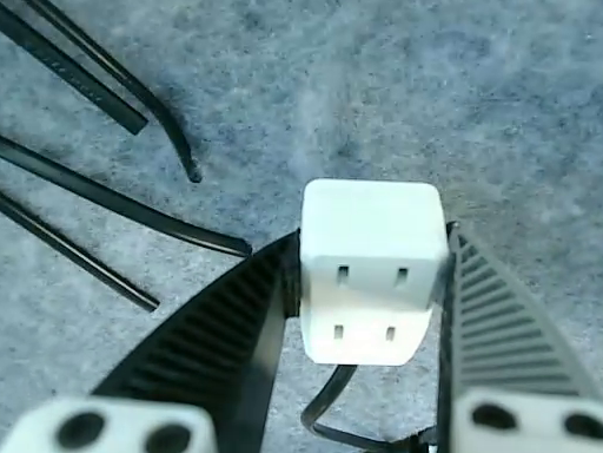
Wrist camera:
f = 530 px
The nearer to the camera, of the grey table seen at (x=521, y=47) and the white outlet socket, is the white outlet socket.
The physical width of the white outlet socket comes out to 3.1 cm.
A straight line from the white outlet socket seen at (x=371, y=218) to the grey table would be 6.8 cm long.
